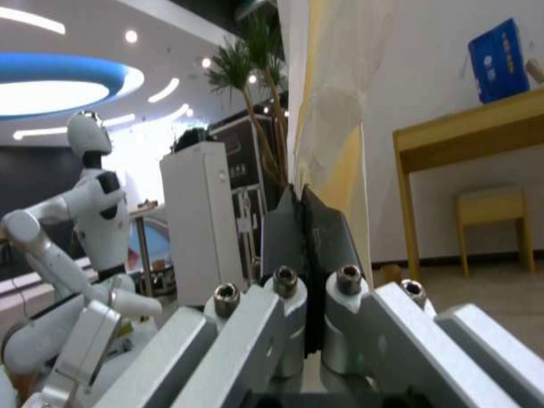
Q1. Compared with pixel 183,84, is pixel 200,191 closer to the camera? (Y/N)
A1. Y

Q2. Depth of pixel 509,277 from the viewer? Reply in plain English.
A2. The depth at pixel 509,277 is 169 cm.

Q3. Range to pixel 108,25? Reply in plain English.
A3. From the look of it, pixel 108,25 is 390 cm from the camera.

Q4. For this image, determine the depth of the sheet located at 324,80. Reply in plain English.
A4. The z-distance from the camera to the sheet located at 324,80 is 13 cm.

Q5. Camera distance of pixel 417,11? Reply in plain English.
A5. Looking through the camera, pixel 417,11 is about 208 cm away.

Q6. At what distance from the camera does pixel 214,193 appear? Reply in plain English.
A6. The distance between the camera and pixel 214,193 comes out to 261 cm.

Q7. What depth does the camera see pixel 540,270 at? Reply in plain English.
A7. The distance between the lens and pixel 540,270 is 169 cm.

